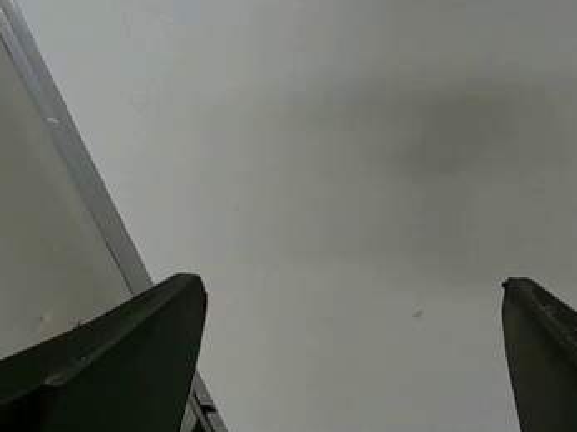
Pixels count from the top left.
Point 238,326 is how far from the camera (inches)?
Roughly 15.4 in from the viewpoint.
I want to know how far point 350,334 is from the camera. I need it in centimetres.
36.2 cm.
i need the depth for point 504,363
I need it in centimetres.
Somewhere near 33.4 cm.
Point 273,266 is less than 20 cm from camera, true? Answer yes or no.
No.
